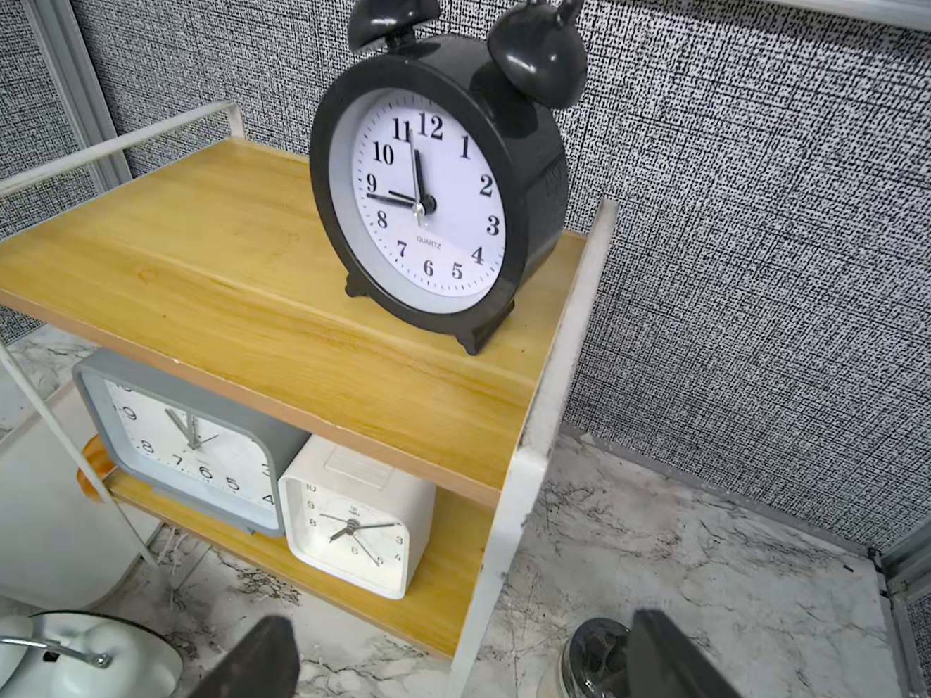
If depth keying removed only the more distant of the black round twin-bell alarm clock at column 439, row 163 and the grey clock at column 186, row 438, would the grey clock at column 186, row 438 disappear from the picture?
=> yes
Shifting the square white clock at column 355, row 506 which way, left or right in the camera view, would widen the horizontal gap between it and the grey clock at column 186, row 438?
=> right
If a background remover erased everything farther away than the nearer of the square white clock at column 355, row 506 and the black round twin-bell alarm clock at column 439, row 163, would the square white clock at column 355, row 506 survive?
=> no
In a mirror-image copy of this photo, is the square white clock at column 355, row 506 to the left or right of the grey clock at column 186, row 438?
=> left
